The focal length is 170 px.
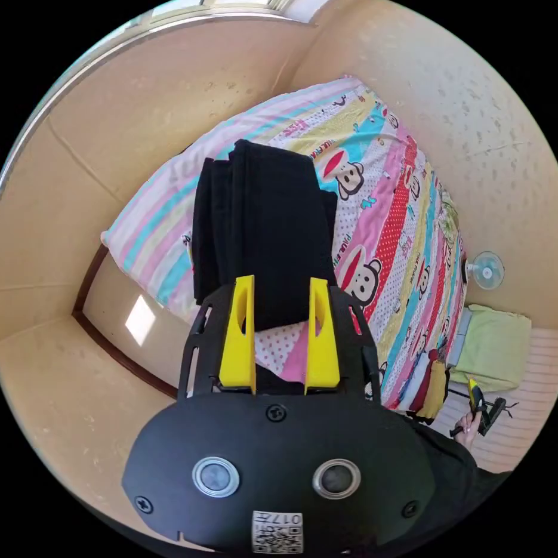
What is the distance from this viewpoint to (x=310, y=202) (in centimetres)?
36.5

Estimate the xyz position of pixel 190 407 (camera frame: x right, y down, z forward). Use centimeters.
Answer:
(-3.2, 4.6, 4.5)

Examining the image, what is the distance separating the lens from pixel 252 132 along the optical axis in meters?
0.39

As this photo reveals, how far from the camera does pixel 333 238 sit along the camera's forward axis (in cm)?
45.3

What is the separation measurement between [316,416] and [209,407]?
0.04 m

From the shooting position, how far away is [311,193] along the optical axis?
1.208 ft

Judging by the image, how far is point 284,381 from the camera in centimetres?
38.3

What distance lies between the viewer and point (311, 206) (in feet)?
1.19

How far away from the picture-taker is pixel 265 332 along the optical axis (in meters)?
0.38

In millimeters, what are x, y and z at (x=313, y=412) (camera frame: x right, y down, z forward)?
(11, 44, 45)

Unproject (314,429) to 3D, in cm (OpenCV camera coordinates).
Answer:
(1.1, 4.8, 4.0)

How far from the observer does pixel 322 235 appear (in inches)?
14.68

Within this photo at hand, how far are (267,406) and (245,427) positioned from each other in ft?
0.03

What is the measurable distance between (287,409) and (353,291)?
18.93 inches

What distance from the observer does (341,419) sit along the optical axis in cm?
4.2
